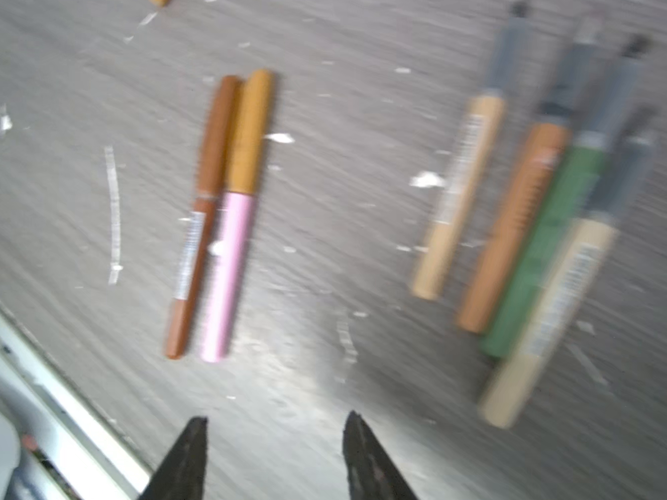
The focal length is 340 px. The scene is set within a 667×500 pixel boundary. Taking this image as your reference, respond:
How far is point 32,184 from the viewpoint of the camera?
0.195 metres

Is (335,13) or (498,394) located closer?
(498,394)

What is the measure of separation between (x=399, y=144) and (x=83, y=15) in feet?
0.714

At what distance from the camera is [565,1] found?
152 mm

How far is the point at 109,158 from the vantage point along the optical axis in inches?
7.30

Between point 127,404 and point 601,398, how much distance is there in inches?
8.63

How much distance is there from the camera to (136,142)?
0.599ft

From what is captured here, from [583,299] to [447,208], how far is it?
6.0 cm

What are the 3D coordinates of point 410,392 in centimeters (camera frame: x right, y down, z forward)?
(3.1, 5.8, 15.5)

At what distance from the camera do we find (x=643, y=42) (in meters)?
0.146

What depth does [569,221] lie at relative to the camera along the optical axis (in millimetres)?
141

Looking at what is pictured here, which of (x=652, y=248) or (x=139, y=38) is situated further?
(x=139, y=38)

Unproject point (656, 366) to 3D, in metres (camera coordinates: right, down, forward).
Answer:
(0.114, 0.039, 0.143)

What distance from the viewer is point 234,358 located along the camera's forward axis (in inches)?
6.60

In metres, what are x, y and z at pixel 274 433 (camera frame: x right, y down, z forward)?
(-0.030, 0.083, 0.163)

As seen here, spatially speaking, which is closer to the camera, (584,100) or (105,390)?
(584,100)

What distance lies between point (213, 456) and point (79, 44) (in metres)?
0.248

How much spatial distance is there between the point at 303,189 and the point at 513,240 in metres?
0.090

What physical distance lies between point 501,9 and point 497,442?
0.169 meters

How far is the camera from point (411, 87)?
0.160 meters

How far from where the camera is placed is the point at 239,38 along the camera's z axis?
0.174 metres
